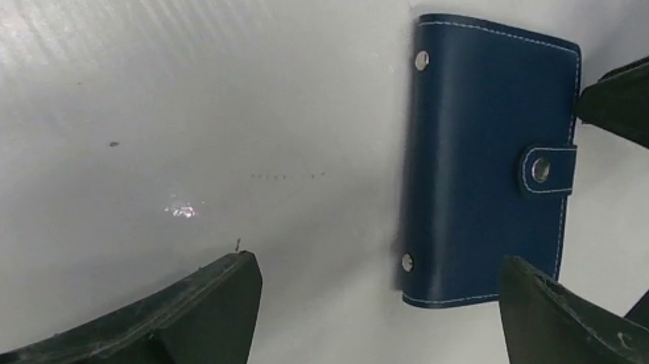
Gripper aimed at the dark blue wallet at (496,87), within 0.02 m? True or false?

false

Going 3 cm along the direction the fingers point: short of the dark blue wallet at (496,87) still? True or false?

true

